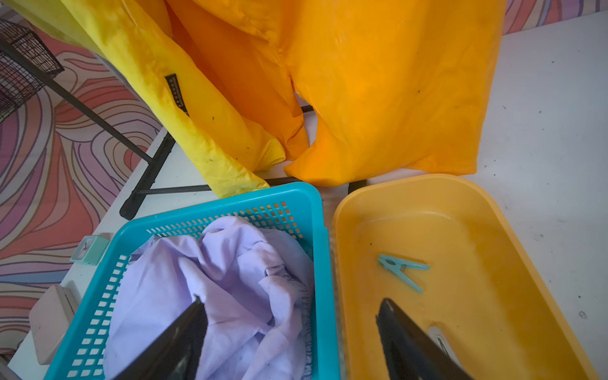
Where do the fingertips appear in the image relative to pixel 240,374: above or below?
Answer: The fingertips appear above pixel 240,374 in the image.
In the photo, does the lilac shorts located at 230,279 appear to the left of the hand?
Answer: Yes.
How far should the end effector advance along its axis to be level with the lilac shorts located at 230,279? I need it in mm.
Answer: Along the gripper's pointing direction, the lilac shorts located at 230,279 lies ahead of the fingertips by 122 mm.
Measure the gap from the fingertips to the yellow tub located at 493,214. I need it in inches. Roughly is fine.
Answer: Measured at the fingertips, my distance to the yellow tub located at 493,214 is 9 in.
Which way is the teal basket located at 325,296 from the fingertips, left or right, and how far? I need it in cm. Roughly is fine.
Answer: Lining my fingers up with the teal basket located at 325,296 takes a sideways move of 3 cm to the right.
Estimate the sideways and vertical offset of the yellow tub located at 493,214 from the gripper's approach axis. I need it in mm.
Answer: The sideways and vertical offset from the gripper's axis to the yellow tub located at 493,214 is 200 mm to the right and 28 mm down.
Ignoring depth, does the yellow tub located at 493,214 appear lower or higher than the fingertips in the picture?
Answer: The yellow tub located at 493,214 is higher in the picture.
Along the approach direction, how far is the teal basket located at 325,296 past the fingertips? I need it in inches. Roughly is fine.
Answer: Moving straight along its axis, the tool tip reaches the level of the teal basket located at 325,296 after 3 in.
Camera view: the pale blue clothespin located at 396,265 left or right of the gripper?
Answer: Aligning the TCP with the pale blue clothespin located at 396,265 requires a shift to the right.
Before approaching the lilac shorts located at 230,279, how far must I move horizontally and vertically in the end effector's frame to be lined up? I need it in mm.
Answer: In the tool frame, pointing the fingers straight at the lilac shorts located at 230,279 calls for a shift of 78 mm to the left and 118 mm down.
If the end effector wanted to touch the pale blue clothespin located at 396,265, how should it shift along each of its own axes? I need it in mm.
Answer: Using the gripper's own axes, the move from the fingertips to the pale blue clothespin located at 396,265 is 127 mm to the right, 110 mm down and 136 mm forward.
